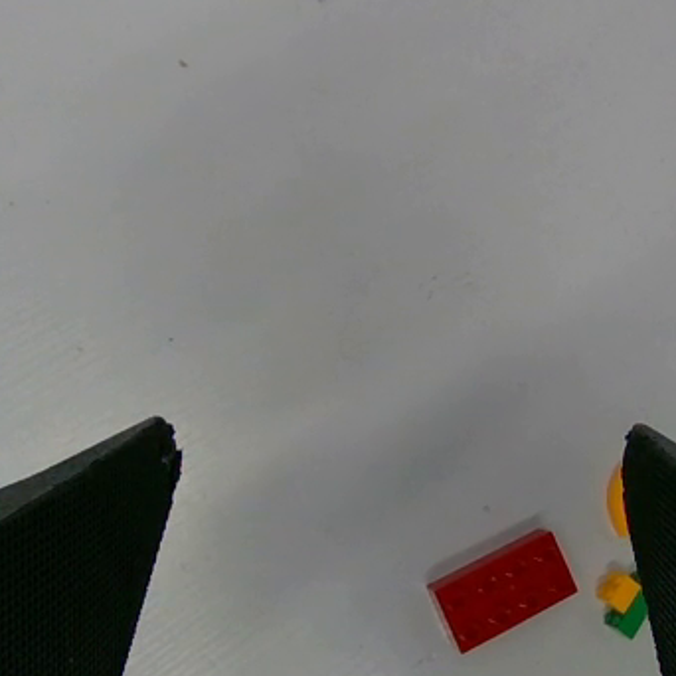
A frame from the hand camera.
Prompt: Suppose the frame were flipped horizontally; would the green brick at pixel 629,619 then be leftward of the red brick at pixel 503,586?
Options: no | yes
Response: yes

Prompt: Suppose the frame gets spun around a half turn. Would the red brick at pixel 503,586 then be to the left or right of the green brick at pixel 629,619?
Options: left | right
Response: right

